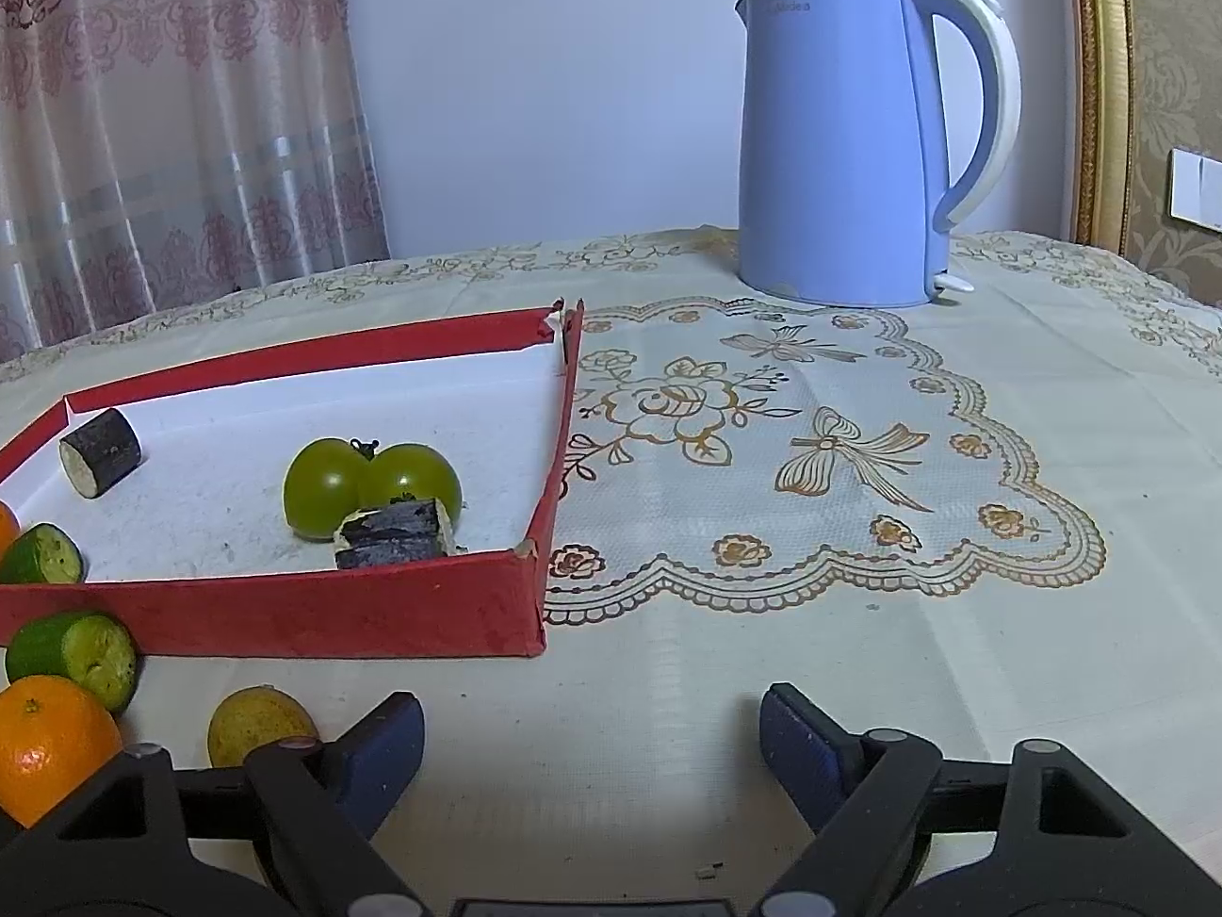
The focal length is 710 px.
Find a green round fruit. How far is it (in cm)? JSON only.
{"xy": [324, 476], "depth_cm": 22.4}
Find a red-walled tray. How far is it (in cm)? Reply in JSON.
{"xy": [476, 604], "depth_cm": 17.3}
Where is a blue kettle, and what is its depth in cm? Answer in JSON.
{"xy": [853, 204], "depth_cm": 37.8}
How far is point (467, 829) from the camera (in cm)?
14.3
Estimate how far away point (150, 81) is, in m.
0.755
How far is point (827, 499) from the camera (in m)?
0.234
